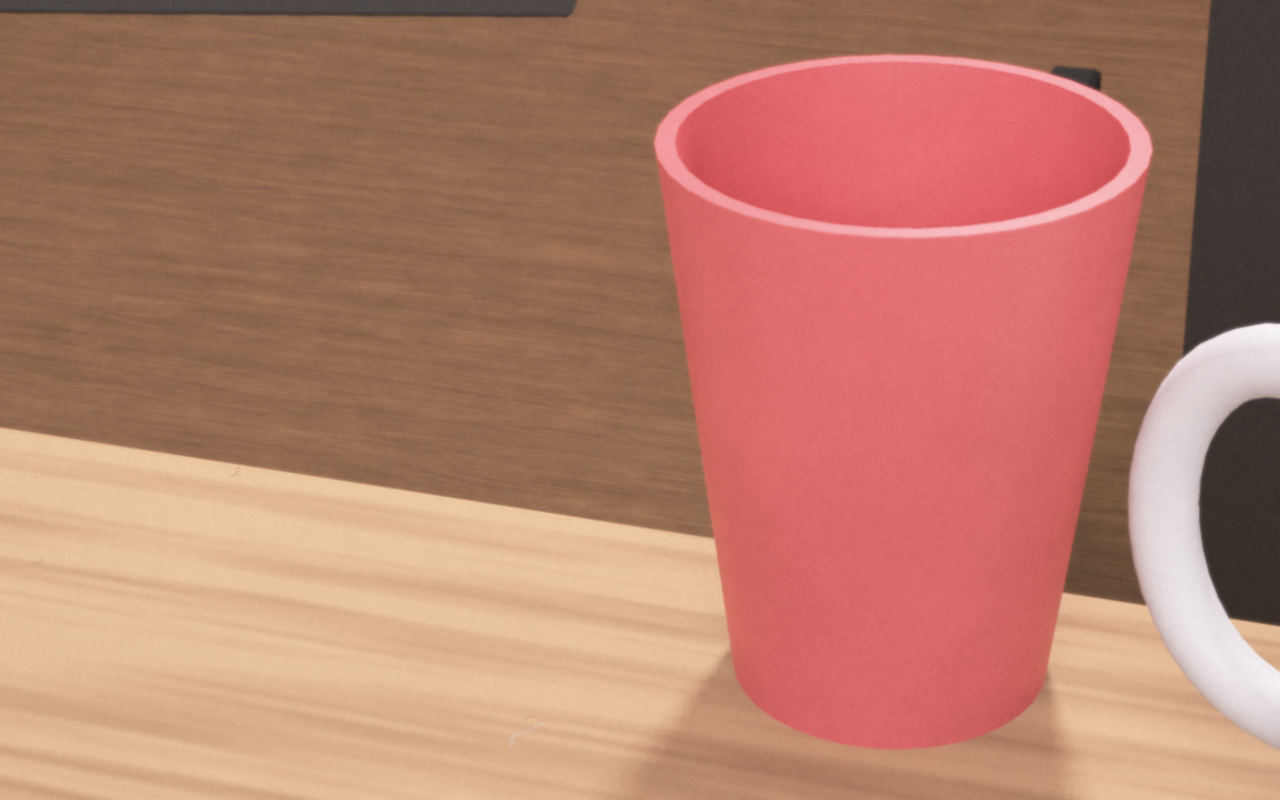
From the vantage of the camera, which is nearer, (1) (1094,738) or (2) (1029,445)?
(2) (1029,445)

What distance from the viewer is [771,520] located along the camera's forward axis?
39.5 centimetres

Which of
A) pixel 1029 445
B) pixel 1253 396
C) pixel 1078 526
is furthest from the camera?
pixel 1078 526

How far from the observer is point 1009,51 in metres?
3.155

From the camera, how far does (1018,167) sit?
0.419 meters

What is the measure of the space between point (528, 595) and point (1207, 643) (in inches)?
4.97

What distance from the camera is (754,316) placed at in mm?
375

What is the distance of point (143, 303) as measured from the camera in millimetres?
2568

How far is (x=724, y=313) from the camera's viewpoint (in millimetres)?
380

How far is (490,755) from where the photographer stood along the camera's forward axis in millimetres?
411

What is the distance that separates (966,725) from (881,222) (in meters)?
0.083

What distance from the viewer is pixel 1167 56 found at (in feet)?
10.258

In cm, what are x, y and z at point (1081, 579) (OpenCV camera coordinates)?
(34.8, 14.1, 206.5)

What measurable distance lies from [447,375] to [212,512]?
6.338 ft

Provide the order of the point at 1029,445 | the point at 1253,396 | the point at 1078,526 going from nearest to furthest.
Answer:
the point at 1253,396 → the point at 1029,445 → the point at 1078,526

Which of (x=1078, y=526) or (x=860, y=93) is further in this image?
(x=1078, y=526)

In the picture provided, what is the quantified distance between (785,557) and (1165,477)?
0.195 ft

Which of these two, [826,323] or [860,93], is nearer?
[826,323]

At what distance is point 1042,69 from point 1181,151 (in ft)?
0.955

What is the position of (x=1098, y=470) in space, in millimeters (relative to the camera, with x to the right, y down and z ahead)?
(388, 60, 2222)

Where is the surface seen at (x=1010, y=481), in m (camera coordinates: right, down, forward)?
(0.054, 0.012, 0.386)

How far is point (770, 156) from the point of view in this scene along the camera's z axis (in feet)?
1.380

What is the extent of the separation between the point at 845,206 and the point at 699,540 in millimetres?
73
